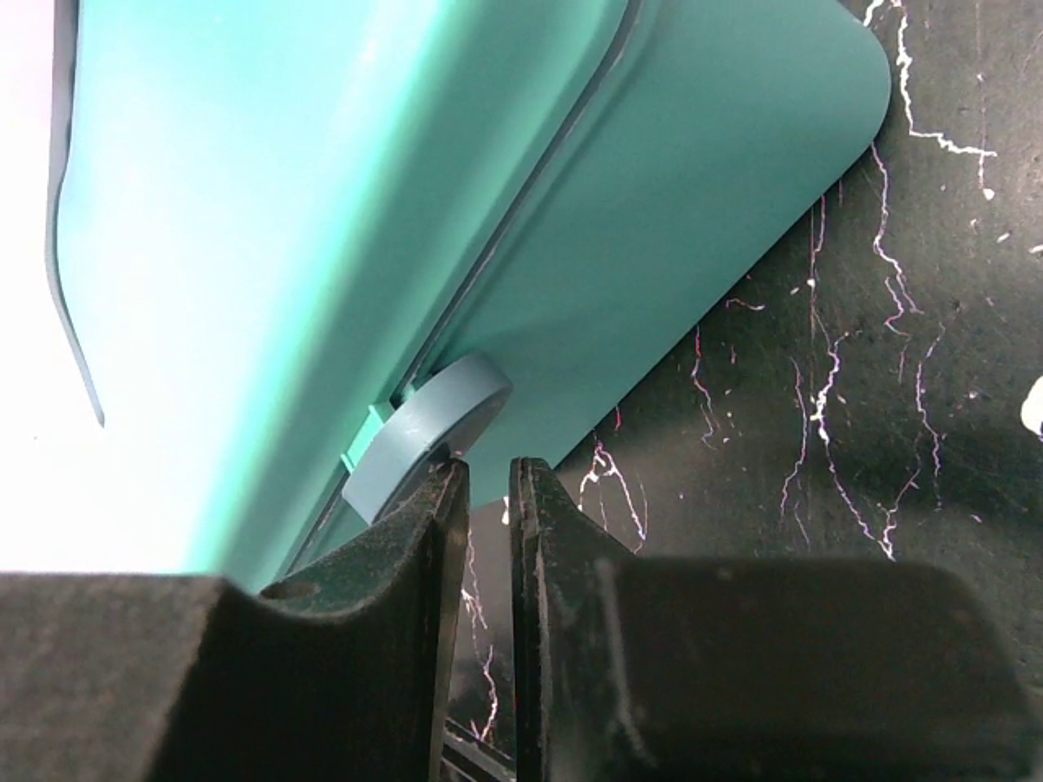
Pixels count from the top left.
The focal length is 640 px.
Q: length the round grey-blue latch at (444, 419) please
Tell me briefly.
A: It's about 1.7 inches long.
